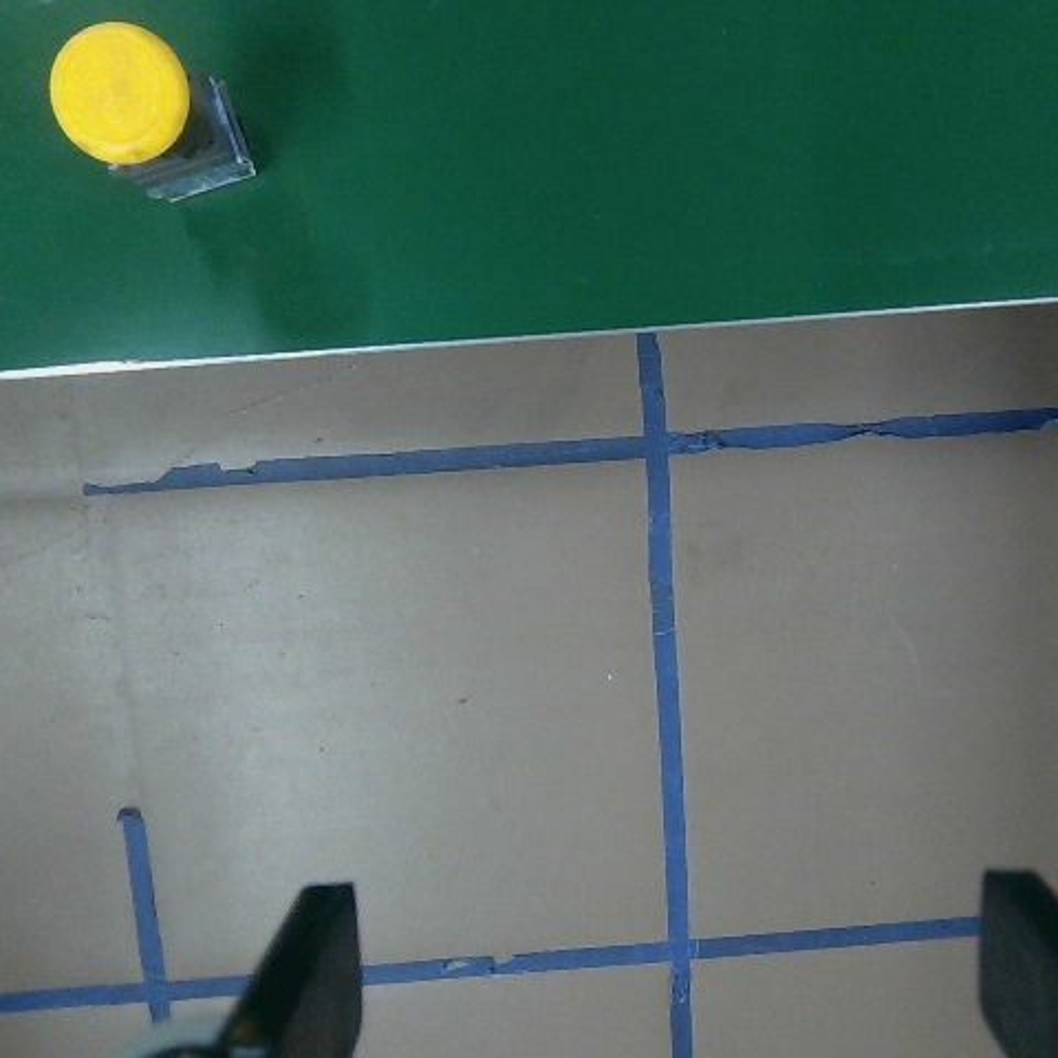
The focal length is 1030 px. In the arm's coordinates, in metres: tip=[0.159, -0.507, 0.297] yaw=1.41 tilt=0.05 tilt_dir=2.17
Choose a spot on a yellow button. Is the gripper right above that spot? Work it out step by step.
Yellow button: pixel (120, 87)
Spot straight below the gripper: (589, 607)
Error right in the image ~ -0.141 m
Error up in the image ~ 0.183 m
Image right, in the arm's axes = (cos(yaw), sin(yaw)) = (cos(1.41), sin(1.41)) = (0.160, 0.987)
Image up, in the arm's axes = (-sin(yaw), cos(yaw)) = (-0.987, 0.160)
Move = error right * image right + error up * image up = -0.141 * (0.160, 0.987) + 0.183 * (-0.987, 0.160) = (-0.203, -0.110) m
Goal = tip + move = (0.159, -0.507) + (-0.203, -0.110) = (-0.044, -0.617) m
Distance to move = sqrt((-0.203)**2 + (-0.110)**2) = 0.231 m
Lined up (within 0.02 m)? 0.231 >= 0.02, so no
